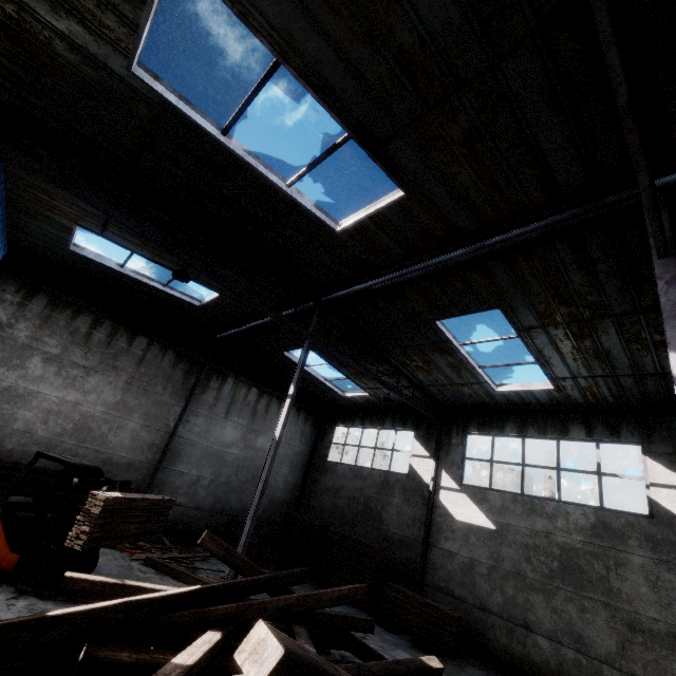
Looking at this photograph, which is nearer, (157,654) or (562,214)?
(157,654)

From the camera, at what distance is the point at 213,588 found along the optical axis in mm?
5137

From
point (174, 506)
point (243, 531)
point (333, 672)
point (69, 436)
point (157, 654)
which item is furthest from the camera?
point (174, 506)

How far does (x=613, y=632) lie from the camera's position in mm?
8734

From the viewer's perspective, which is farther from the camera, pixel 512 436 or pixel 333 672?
pixel 512 436

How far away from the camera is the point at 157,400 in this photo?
48.1 ft

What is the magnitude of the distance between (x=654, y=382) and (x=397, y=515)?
33.4 ft

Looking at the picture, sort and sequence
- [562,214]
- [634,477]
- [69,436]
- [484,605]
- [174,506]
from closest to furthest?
[562,214] → [634,477] → [484,605] → [69,436] → [174,506]

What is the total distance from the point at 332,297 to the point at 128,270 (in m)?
7.36

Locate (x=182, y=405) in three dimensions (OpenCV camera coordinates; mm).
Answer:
(-7065, 3042, 15328)

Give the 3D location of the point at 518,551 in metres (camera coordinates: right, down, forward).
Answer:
(5.81, 6.90, 10.91)

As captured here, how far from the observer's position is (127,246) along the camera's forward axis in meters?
10.1

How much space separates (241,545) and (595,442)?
36.4 feet

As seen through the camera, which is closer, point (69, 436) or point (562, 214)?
point (562, 214)

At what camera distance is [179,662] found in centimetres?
349

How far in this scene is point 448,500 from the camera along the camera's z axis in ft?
43.3

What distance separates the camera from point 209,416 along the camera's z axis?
634 inches

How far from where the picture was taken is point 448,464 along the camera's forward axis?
13.9m

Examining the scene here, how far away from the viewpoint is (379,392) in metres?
16.1

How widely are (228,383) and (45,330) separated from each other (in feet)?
24.3

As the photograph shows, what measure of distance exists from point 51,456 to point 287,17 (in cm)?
997

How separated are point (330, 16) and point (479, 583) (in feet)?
48.6

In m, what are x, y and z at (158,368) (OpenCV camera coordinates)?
(-7.89, 1.33, 14.89)
